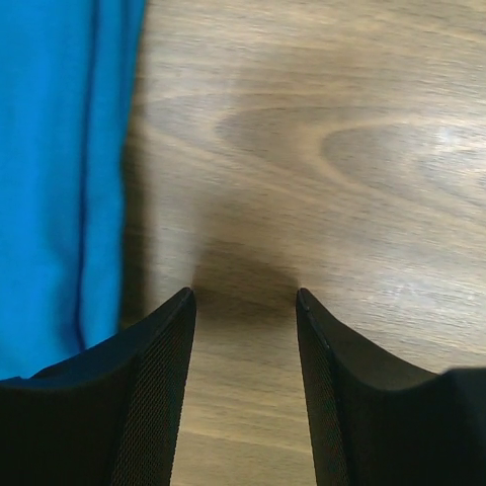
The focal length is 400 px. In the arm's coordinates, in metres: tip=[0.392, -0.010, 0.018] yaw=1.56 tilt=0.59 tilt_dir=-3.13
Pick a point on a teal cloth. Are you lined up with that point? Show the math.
Teal cloth: pixel (32, 75)
Going straight down, the gripper lands at: (243, 292)
Offset right in the image ≈ -0.057 m
Offset up in the image ≈ 0.076 m
Image right, in the arm's axes = (cos(yaw), sin(yaw)) = (cos(1.56), sin(1.56)) = (0.011, 1.000)
Image up, in the arm's axes = (-sin(yaw), cos(yaw)) = (-1.000, 0.011)
Move = offset right · image right + offset up · image up = -0.057 · (0.011, 1.000) + 0.076 · (-1.000, 0.011) = (-0.077, -0.056) m
New position = tip + move = (0.392, -0.010) + (-0.077, -0.056) = (0.315, -0.066) m
Distance to move = √((-0.077)² + (-0.056)²) = 0.095 m
Lined up (within 0.02 m)? 0.095 ≥ 0.02, so no
